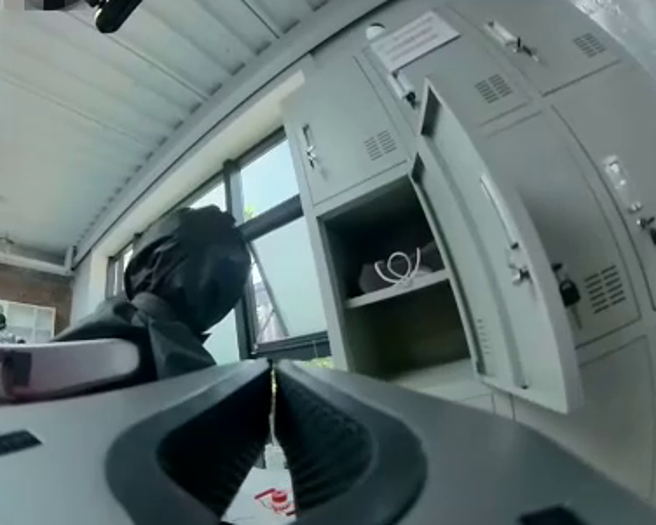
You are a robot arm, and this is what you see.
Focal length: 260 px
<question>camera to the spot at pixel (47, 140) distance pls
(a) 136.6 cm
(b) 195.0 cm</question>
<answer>(a)</answer>
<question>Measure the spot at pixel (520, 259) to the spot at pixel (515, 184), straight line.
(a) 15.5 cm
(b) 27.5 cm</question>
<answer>(b)</answer>
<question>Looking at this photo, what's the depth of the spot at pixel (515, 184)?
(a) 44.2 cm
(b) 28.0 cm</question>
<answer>(a)</answer>
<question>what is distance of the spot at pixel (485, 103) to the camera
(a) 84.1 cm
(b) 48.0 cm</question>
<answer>(b)</answer>
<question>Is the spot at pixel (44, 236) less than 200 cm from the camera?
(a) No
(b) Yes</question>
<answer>(a)</answer>
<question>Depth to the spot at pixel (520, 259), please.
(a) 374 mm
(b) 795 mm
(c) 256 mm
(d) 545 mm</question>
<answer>(c)</answer>
